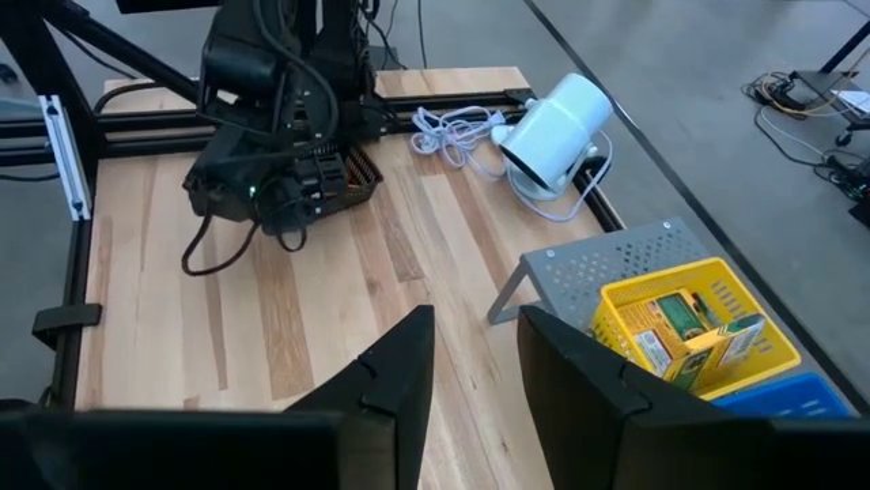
<question>The direction from the blue basket @ x=798, y=395 to the yellow basket @ x=704, y=276 in the image: down or up?</question>
<answer>up</answer>
<question>State whether the gripper appears to the left or right of the blue basket @ x=798, y=395 in the photo.</question>
<answer>left</answer>
<question>Determine whether the gripper lies to the right or left of the yellow basket @ x=704, y=276 in image coordinates.</question>
<answer>left</answer>
